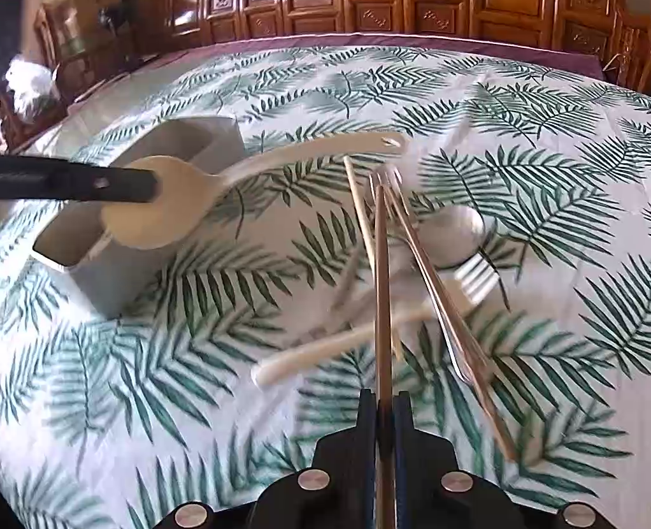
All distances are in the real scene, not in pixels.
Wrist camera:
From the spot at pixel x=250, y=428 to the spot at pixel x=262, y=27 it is 161.5 cm.
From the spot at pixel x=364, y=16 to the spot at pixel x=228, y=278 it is 128.4 cm.
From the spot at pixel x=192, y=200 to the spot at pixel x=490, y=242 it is 19.6 cm.
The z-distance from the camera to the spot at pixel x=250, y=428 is 19.3 cm.
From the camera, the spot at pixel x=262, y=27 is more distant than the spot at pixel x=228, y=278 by 111.2 cm.
